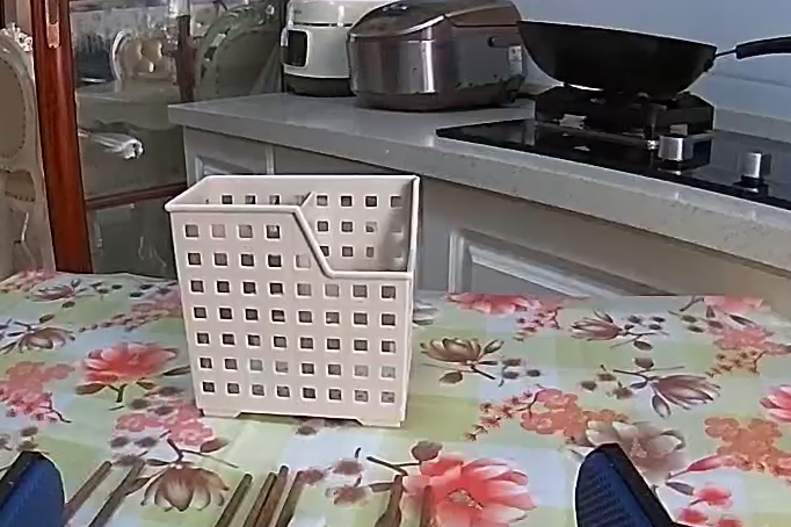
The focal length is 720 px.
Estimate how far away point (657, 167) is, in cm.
74.7
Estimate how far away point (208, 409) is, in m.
0.479
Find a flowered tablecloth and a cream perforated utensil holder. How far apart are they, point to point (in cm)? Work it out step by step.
Flowered tablecloth: at (724, 433), depth ~ 42.2 cm
Cream perforated utensil holder: at (300, 300), depth ~ 43.7 cm
Offset in the image plane ~ 29.9 cm
Depth offset = 43.7 - 42.2 = 1.5 cm
Total distance = sqrt(offset in the image plane**2 + depth offset**2) = sqrt(29.9**2 + 1.5**2) = 29.9 cm
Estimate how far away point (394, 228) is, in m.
0.487
